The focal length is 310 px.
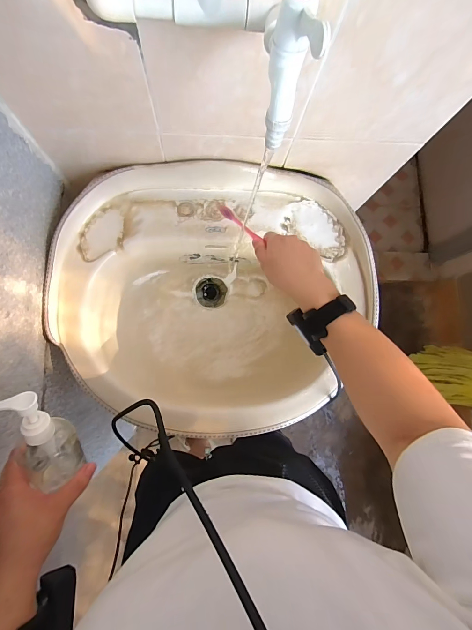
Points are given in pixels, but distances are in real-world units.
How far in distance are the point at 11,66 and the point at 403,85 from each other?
0.458m

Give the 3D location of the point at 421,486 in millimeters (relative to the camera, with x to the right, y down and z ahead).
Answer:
(144, 133, 258)

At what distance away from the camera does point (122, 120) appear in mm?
428

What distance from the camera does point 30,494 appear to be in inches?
12.17

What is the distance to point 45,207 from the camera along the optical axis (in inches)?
20.00

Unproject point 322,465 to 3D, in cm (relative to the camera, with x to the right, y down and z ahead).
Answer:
(34.0, 59.6, 129.7)

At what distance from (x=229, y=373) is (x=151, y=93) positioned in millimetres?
462

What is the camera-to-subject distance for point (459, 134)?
4.066 ft

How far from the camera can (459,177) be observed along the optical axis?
1261mm

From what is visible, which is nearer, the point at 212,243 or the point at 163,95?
the point at 163,95

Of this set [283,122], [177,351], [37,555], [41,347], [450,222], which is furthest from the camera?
[450,222]

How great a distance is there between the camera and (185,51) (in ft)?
1.057

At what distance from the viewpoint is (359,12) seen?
29.1cm

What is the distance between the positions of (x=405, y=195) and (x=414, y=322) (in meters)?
0.569

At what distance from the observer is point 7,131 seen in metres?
0.399

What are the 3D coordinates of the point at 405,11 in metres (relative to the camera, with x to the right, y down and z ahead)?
(0.156, -0.283, 0.290)

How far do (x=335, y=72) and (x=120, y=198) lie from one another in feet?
1.243

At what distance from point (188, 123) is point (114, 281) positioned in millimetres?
295

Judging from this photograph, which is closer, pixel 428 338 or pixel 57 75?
pixel 57 75

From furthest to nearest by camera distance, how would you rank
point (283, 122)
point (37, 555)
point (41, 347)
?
point (41, 347) → point (37, 555) → point (283, 122)

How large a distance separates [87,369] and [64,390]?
14.0cm

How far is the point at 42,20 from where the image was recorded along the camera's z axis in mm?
289

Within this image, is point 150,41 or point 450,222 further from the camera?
point 450,222
